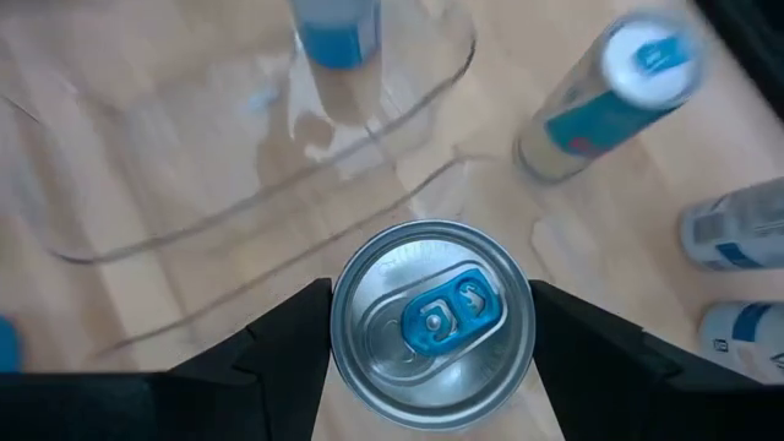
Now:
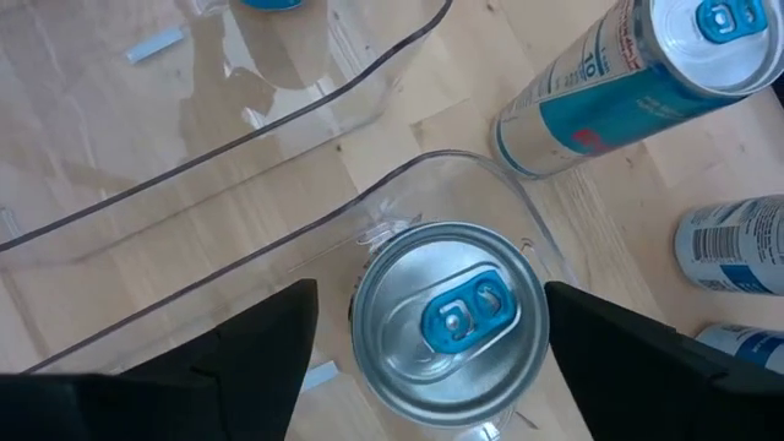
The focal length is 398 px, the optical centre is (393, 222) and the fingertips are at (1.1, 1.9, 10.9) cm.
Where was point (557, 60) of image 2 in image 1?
[555, 91]
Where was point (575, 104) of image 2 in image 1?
[568, 121]
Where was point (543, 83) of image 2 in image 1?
[547, 107]
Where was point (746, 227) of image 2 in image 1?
[733, 210]
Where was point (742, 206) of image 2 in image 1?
[729, 194]
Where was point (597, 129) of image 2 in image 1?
[587, 137]
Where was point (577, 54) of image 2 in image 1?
[565, 86]
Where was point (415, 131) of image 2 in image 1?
[453, 151]
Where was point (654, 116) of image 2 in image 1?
[622, 126]
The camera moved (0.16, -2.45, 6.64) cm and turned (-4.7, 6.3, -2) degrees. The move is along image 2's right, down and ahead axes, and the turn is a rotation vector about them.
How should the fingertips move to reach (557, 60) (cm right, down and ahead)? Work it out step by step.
Same point in image 1: (555, 91)
Lens distortion: small
Corrected for the turn = (555, 91) rotated by (4.7, -6.3, 2) degrees = (515, 65)
Parallax in x = 515 − 557 = -42 px
Pixels from centre = 515 − 393 = 122 px
Depth = (focal length × move right − pixels from centre × move ahead) / parallax = (398 × 0.16 − 122 × 6.64) / (-42) = (63.68 − 810.08) / (-42) = -746.4 / (-42) = 17.8 cm
Right of the camera = (x − centre x) × depth / focal length = (557 − 393) × 17.8 / 398 = 7.3 cm
Down from the camera = (y − centre y) × depth / focal length = (60 − 222) × 17.8 / 398 = -7.2 cm
Offset = (right, down, depth) − fingertips = (7.3, -7.2, 17.8) − (1.1, 1.9, 10.9) = (6.2, -9.1, 6.9) cm
If I closed now, would that point be between the fingertips? no
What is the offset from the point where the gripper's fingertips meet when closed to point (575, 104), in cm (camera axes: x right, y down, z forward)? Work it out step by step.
Same point in image 1: (568, 121)
Lens distortion: small
Corrected for the turn = (568, 121) rotated by (4.7, -6.3, 2) degrees = (525, 96)
Parallax in x = 525 − 575 = -50 px
Pixels from centre = 525 − 393 = 132 px
Depth = (focal length × move right − pixels from centre × move ahead) / parallax = (398 × 0.16 − 132 × 6.64) / (-50) = (63.68 − 876.48) / (-50) = -812.8 / (-50) = 16.3 cm
Right of the camera = (x − centre x) × depth / focal length = (575 − 393) × 16.3 / 398 = 7.5 cm
Down from the camera = (y − centre y) × depth / focal length = (104 − 222) × 16.3 / 398 = -4.8 cm
Offset = (right, down, depth) − fingertips = (7.5, -4.8, 16.3) − (1.1, 1.9, 10.9) = (6.4, -6.7, 5.4) cm
If I closed now, would that point be between the fingertips? no
